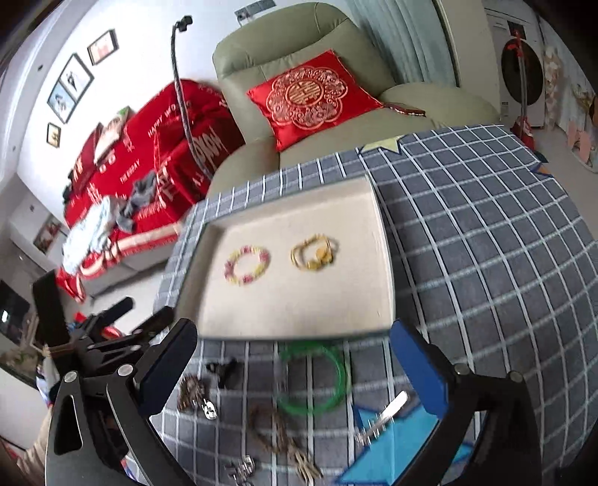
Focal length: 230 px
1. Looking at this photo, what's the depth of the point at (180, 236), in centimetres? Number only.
48.2
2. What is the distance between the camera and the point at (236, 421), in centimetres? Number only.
20.3
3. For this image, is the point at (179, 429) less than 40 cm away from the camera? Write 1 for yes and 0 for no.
1
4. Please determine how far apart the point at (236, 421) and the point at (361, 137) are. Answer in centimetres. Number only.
68.3
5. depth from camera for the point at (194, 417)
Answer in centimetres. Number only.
22.3
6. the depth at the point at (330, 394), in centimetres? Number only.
18.7
